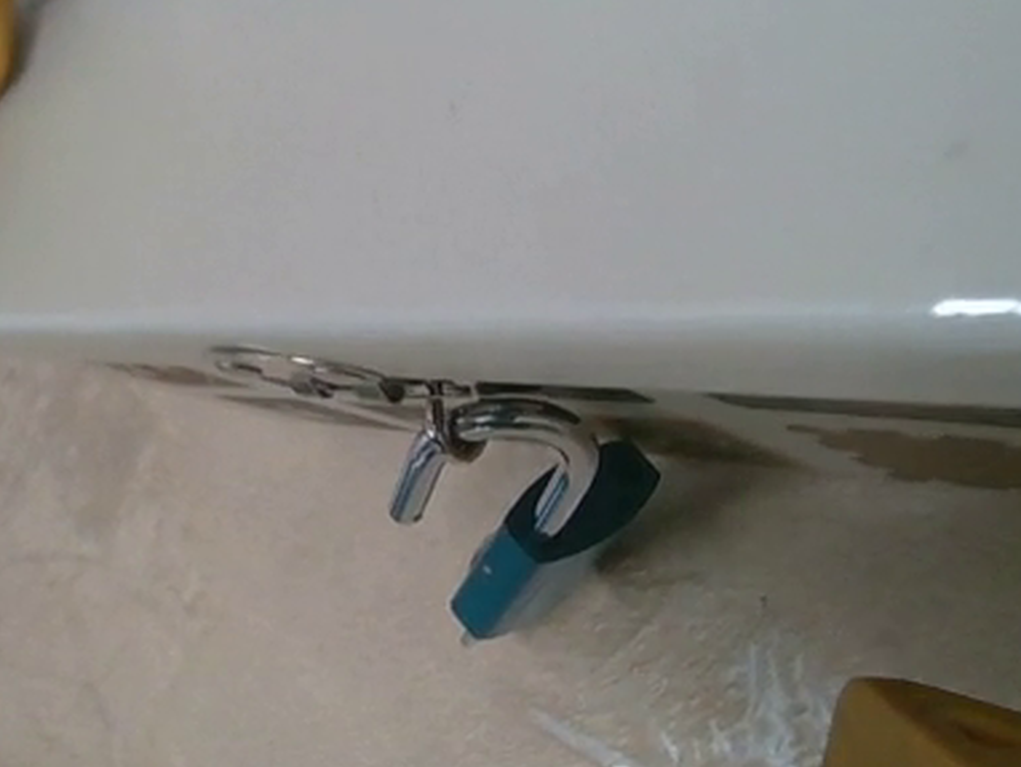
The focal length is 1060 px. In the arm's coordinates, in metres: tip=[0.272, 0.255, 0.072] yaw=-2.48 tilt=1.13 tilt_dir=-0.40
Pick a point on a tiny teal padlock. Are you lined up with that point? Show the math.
Tiny teal padlock: at (557, 541)
Where the gripper would land, going straight down: (747, 759)
Gap right in the image ≈ -0.010 m
Gap up in the image ≈ 0.025 m
Image right, in the arm's axes = (cos(yaw), sin(yaw)) = (cos(-2.48), sin(-2.48)) = (-0.789, -0.614)
Image up, in the arm's axes = (-sin(yaw), cos(yaw)) = (0.614, -0.789)
Move = gap right × image right + gap up × image up = -0.010 × (-0.789, -0.614) + 0.025 × (0.614, -0.789) = (0.023, -0.014) m
Target = tip + move = (0.272, 0.255) + (0.023, -0.014) = (0.295, 0.241) m
Distance to move = √(0.023² + (-0.014)²) = 0.027 m
Lined up (within 0.02 m)? 0.027 ≥ 0.02, so no
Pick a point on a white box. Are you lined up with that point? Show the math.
White box: at (613, 36)
Where the gripper would land, going straight down: (747, 759)
Gap right in the image ≈ 0.046 m (measured parallel to the ground, though from here the point appears left of the landing spot)
Gap up in the image ≈ 0.034 m
Image right, in the arm's axes = (cos(yaw), sin(yaw)) = (cos(-2.48), sin(-2.48)) = (-0.789, -0.614)
Image up, in the arm's axes = (-sin(yaw), cos(yaw)) = (0.614, -0.789)
Move = gap right × image right + gap up × image up = 0.046 × (-0.789, -0.614) + 0.034 × (0.614, -0.789) = (-0.015, -0.055) m
Target = tip + move = (0.272, 0.255) + (-0.015, -0.055) = (0.257, 0.200) m
Distance to move = √((-0.015)² + (-0.055)²) = 0.057 m
Lined up (within 0.02 m)? 0.057 ≥ 0.02, so no
